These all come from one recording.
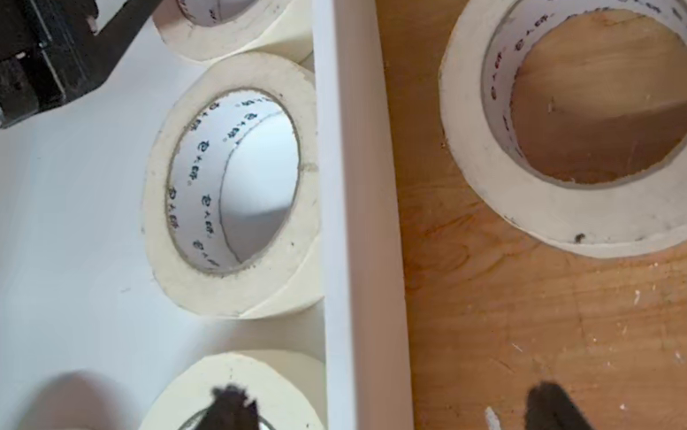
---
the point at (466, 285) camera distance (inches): 10.3
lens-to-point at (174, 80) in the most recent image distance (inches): 14.5
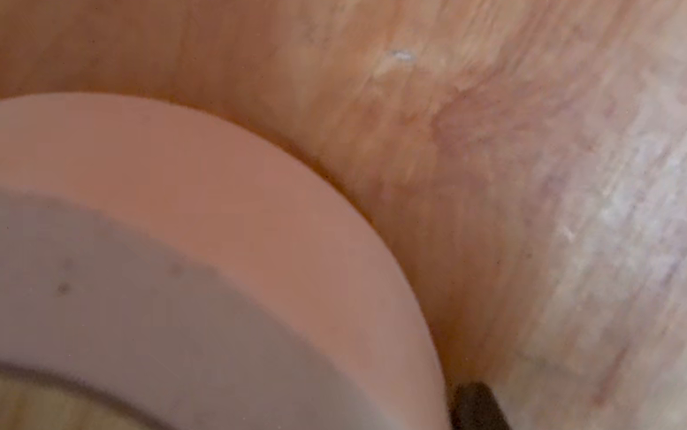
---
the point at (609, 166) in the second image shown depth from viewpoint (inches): 3.8
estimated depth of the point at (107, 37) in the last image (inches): 4.1
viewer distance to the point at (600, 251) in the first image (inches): 8.4
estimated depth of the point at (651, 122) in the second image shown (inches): 3.7
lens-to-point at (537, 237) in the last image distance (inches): 4.0
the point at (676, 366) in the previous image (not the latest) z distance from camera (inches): 8.6
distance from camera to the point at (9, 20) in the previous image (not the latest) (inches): 9.3
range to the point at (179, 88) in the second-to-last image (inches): 14.4
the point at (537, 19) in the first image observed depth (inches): 9.4
